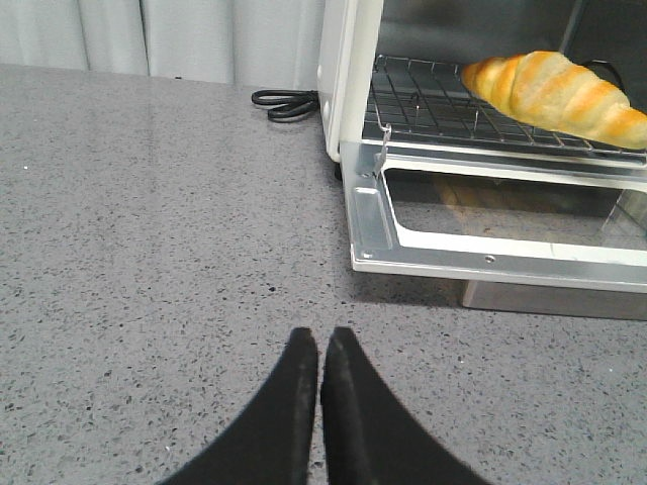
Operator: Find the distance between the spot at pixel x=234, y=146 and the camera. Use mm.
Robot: 489
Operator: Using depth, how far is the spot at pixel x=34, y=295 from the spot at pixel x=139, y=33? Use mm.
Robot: 429
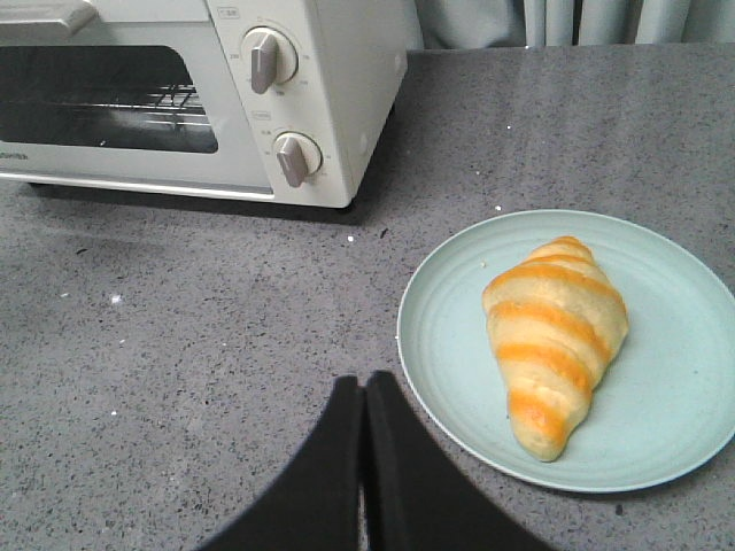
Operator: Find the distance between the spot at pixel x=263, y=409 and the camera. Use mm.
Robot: 354
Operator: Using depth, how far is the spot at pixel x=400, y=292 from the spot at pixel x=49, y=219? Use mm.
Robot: 340
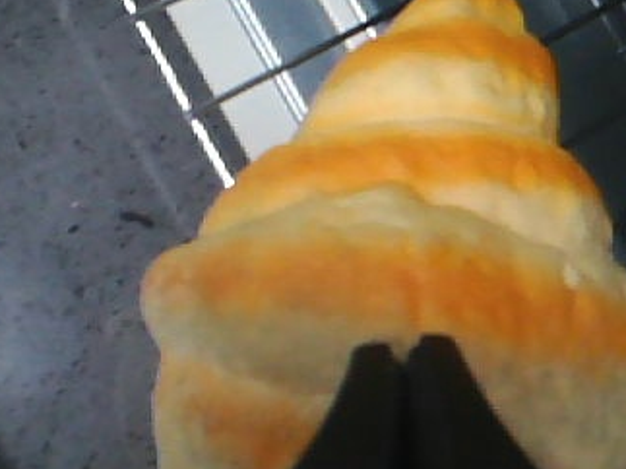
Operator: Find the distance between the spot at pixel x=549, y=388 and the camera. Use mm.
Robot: 120
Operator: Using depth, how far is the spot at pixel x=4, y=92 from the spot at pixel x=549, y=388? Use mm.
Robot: 188
